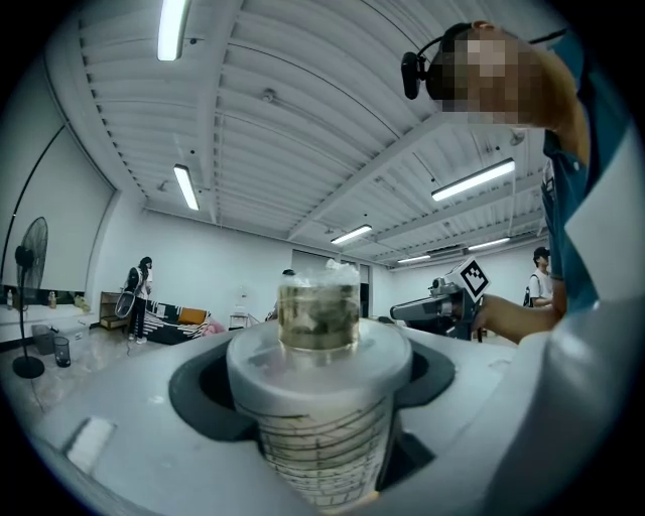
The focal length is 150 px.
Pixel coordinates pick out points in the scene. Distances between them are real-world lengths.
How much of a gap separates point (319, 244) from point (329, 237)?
479 millimetres

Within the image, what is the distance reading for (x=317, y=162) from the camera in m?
1.821

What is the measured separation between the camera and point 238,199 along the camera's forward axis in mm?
2658

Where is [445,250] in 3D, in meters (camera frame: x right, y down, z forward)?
(4.441, -0.229, 4.488)

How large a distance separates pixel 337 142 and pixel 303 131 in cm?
39.7

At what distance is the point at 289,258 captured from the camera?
14.298 ft

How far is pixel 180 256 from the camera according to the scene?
2822mm

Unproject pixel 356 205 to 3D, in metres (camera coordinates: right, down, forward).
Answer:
(0.676, -0.976, 2.736)

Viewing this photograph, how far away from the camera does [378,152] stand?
5.184 feet

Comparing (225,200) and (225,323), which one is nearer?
(225,200)

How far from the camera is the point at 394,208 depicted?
270.4 centimetres

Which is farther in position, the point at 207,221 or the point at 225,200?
the point at 207,221

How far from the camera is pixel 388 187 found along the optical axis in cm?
216.6

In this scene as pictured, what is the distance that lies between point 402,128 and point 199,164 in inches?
107.78

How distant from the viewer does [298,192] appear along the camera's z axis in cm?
248.2

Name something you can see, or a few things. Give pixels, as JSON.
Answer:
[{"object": "container", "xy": [318, 363]}]

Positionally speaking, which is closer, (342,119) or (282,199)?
(342,119)

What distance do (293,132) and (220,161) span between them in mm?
1174
